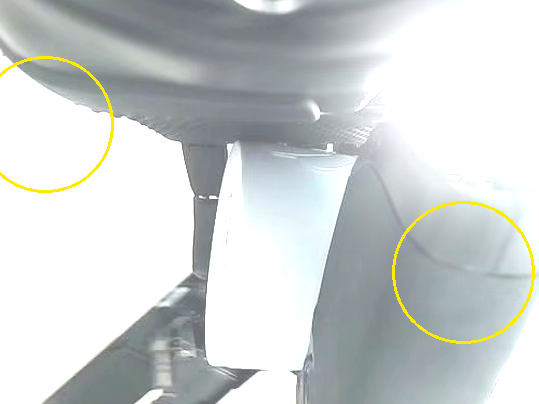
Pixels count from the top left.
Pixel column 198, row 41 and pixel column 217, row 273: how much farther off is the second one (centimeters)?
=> 6
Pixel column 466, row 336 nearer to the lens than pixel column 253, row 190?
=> Yes.
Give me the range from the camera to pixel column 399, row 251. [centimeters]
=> 6
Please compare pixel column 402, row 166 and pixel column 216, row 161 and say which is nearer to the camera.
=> pixel column 402, row 166
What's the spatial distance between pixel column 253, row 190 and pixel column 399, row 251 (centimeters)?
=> 4
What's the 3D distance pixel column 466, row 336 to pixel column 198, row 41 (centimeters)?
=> 7
